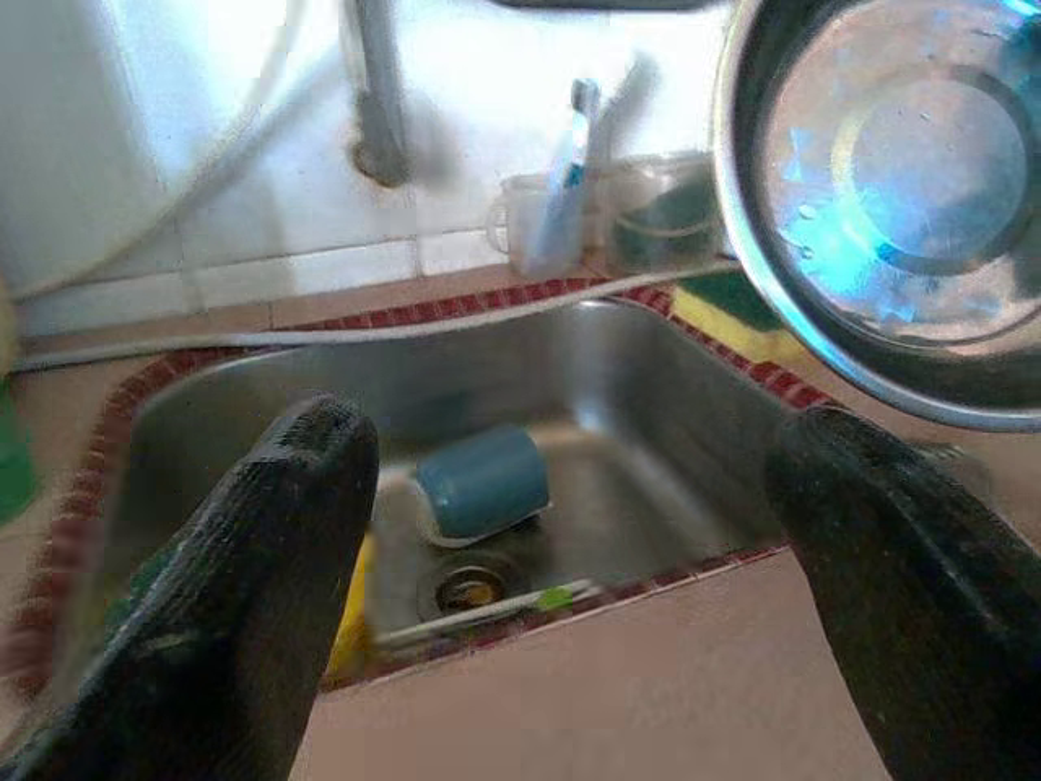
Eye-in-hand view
width across the blue cup - 9.2 centimetres
the blue cup distance from viewpoint - 48.4 centimetres
